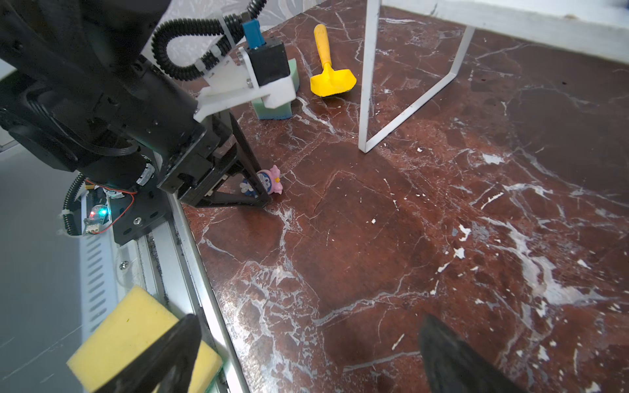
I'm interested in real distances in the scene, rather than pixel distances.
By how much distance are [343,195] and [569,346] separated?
21.3cm

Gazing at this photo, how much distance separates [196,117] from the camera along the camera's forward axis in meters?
0.187

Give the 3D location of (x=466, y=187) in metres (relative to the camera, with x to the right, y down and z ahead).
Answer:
(0.178, -0.011, 0.246)

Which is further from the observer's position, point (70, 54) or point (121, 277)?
point (121, 277)

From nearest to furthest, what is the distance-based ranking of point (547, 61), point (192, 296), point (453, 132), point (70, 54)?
point (70, 54) < point (192, 296) < point (453, 132) < point (547, 61)

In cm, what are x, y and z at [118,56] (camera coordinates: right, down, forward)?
(-10.8, -7.7, 12.8)

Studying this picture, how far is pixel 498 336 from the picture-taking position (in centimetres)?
17.6

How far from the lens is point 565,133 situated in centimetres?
26.1

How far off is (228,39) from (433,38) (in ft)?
1.377

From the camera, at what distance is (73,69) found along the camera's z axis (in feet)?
0.443

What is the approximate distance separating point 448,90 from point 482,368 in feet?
1.207

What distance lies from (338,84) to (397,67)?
0.363ft

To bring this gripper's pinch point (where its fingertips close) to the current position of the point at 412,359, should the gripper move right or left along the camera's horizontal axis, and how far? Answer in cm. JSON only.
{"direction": "right", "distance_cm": 8.7}

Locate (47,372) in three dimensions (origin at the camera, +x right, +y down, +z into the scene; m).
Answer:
(-0.252, 0.159, 0.215)

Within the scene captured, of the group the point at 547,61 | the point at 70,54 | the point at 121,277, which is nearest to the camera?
the point at 70,54

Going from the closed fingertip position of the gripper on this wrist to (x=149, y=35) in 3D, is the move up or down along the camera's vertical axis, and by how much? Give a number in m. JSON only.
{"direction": "up", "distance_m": 0.136}

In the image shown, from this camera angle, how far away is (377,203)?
0.254 m

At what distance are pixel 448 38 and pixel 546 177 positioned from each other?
297mm

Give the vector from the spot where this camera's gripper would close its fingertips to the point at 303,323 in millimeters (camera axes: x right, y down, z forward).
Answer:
(-1, 57, 109)

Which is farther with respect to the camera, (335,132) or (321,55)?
(321,55)

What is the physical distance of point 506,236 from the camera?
213 millimetres

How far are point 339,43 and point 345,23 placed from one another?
0.283 feet

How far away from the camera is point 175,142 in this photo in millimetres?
185

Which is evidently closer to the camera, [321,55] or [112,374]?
[112,374]

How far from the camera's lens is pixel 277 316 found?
0.210 m

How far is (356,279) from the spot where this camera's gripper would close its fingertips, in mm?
133

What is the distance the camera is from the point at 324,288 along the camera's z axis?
0.709 feet
